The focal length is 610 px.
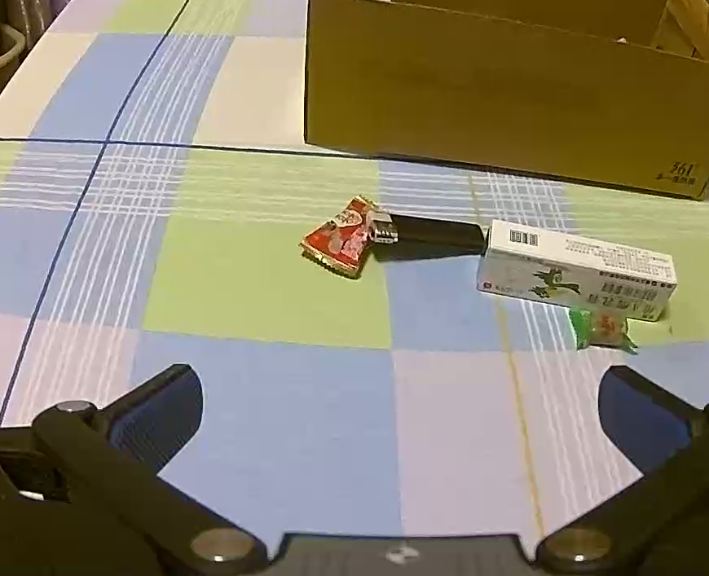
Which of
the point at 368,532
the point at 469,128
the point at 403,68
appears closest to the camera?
the point at 368,532

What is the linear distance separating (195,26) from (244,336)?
0.372 metres

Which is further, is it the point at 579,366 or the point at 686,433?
the point at 579,366

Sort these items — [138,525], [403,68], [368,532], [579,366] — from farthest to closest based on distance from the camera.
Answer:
[403,68], [579,366], [368,532], [138,525]

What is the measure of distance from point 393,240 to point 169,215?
0.154 metres

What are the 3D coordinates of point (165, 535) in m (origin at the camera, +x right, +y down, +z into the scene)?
(-0.023, 0.030, 0.066)

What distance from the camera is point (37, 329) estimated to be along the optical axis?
1.091 feet

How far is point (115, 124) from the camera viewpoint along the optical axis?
458 millimetres

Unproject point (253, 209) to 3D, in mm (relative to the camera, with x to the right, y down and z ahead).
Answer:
(-69, -53, 412)

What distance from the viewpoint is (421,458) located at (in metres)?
0.306

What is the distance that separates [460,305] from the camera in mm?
373

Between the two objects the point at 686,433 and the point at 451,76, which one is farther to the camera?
the point at 451,76

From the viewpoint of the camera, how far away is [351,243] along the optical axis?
37.9 centimetres

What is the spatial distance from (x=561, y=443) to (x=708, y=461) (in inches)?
10.00

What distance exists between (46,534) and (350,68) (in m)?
0.382

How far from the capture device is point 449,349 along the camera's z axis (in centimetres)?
35.1

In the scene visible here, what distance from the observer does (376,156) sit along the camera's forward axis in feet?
1.501

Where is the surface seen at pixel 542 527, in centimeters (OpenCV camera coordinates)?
(9.2, 12.4, 28.2)

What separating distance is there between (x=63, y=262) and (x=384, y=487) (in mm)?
246

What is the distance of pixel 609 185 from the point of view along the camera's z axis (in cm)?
45.7

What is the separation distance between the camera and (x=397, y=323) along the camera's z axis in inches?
14.21

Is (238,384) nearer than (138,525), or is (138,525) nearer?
(138,525)

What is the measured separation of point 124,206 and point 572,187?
1.109 feet
